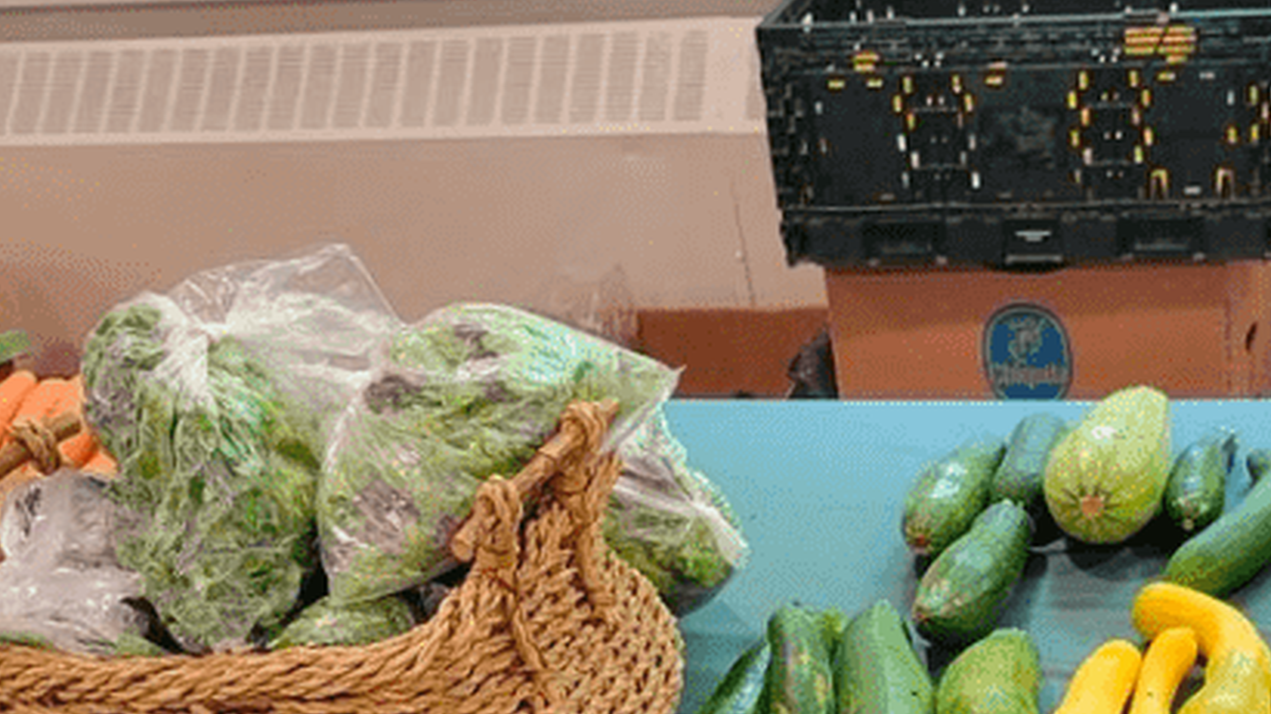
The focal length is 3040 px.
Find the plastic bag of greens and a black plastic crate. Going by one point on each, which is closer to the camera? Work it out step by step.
Plastic bag of greens: pixel (230, 431), depth ≈ 162.3 cm
Black plastic crate: pixel (1046, 97), depth ≈ 312.2 cm
Compare the depths: 162.3 < 312.2
Closer: plastic bag of greens
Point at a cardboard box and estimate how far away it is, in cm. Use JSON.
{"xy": [1056, 332], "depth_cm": 333.5}
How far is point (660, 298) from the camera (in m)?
3.866
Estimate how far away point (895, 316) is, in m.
3.392
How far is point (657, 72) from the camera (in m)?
3.696
